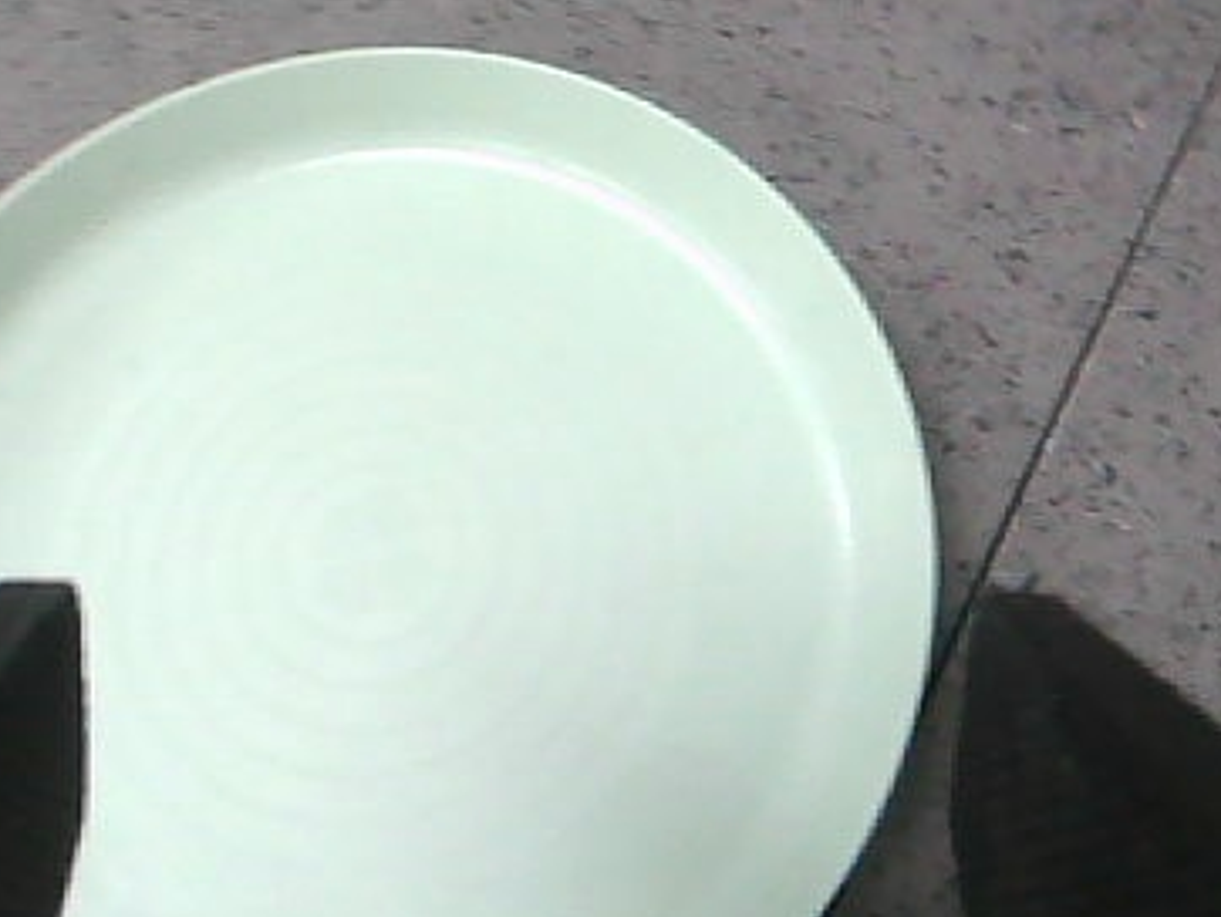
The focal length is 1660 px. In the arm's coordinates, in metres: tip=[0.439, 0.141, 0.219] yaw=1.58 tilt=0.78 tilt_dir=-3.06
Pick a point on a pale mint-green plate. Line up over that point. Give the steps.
Pale mint-green plate: at (460, 446)
Going straight down, the gripper lands at: (578, 872)
Gap right in the image ≈ -0.021 m
Gap up in the image ≈ 0.073 m
Image right, in the arm's axes = (cos(yaw), sin(yaw)) = (cos(1.58), sin(1.58)) = (-0.009, 1.000)
Image up, in the arm's axes = (-sin(yaw), cos(yaw)) = (-1.000, -0.009)
Move = gap right × image right + gap up × image up = -0.021 × (-0.009, 1.000) + 0.073 × (-1.000, -0.009) = (-0.073, -0.022) m
New position = tip + move = (0.439, 0.141) + (-0.073, -0.022) = (0.366, 0.119) m
Length of the move = √((-0.073)² + (-0.022)²) = 0.076 m
Already lined up (within 0.02 m)? 0.076 ≥ 0.02, so no
